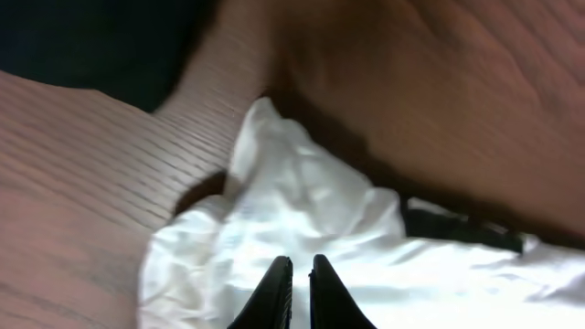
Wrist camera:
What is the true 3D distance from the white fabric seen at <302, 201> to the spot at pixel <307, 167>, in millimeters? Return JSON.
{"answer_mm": 19}

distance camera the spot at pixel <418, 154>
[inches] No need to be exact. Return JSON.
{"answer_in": 7}

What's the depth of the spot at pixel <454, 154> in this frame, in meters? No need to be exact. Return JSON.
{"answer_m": 0.18}

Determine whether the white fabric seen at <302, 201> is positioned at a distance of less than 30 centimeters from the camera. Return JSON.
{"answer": true}

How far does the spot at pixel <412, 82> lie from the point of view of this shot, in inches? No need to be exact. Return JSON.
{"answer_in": 7}

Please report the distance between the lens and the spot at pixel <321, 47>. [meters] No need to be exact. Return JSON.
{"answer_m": 0.16}

